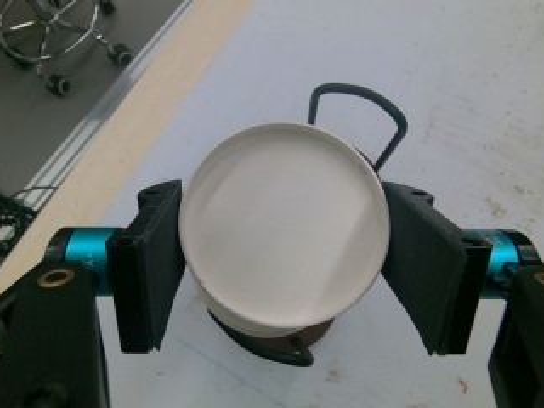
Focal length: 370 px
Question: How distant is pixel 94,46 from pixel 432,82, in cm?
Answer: I get 119.0 centimeters.

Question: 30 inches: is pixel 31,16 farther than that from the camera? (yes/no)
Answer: yes

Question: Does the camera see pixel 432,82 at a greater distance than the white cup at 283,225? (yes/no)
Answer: yes

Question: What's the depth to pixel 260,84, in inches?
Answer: It's 15.8 inches away.

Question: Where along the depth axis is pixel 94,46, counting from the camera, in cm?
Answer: Maybe 121.0 centimeters.

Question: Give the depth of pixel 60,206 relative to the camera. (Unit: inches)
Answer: It's about 15.1 inches away.

